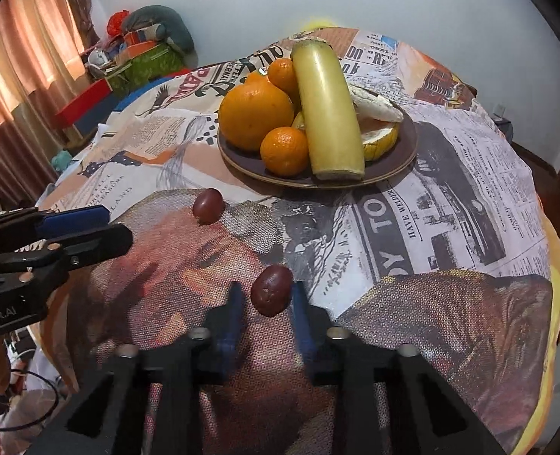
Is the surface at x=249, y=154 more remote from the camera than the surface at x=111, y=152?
Nope.
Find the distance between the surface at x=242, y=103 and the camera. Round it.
Approx. 0.16 m.
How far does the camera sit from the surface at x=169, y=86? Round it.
Approx. 0.34 m.
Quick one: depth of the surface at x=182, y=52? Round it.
Approx. 1.19 m.
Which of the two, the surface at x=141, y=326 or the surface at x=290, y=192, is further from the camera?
The surface at x=290, y=192.
